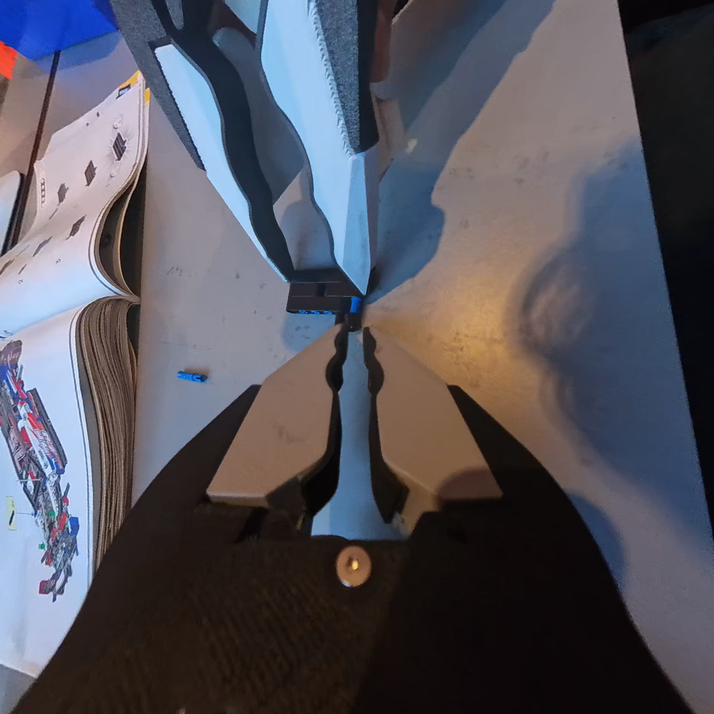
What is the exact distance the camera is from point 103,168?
0.996 ft

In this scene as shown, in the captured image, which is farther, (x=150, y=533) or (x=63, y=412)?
(x=63, y=412)

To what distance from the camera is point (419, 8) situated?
176 millimetres

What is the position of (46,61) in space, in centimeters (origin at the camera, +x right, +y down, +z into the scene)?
(-45.1, -42.9, 43.5)

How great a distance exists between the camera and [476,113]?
151 millimetres

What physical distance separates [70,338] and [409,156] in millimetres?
243

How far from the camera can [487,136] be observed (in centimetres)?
14.7

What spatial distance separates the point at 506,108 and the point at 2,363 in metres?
0.385

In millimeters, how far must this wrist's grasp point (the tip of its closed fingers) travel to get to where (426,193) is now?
79

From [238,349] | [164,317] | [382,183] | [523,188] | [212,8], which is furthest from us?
[164,317]

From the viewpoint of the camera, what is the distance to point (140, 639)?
4.2 cm

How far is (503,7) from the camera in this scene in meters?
0.154

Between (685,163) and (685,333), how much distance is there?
102 mm

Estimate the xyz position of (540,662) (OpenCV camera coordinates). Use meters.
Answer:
(0.025, 0.041, 0.040)

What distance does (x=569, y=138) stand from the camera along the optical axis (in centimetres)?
13.1

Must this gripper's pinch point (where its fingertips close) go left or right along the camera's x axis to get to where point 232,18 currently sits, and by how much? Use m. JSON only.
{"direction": "left", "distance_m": 0.046}

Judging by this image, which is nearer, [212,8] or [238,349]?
[212,8]

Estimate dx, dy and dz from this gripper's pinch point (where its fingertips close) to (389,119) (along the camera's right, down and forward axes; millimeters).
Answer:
(14, -86, -25)

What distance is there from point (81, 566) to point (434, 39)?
15.09 inches

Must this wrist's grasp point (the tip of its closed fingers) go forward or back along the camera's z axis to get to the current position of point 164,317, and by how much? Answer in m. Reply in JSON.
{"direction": "forward", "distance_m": 0.075}

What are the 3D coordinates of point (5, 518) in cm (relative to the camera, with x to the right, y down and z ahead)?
(-30.2, 13.8, 25.7)

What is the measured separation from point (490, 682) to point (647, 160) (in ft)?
0.857

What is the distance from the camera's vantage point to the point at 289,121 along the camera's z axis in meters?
0.103

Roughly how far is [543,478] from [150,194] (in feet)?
1.123

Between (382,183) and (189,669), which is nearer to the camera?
(189,669)

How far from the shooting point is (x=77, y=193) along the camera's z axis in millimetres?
316

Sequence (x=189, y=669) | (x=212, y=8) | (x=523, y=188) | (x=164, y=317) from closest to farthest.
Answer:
(x=189, y=669)
(x=212, y=8)
(x=523, y=188)
(x=164, y=317)
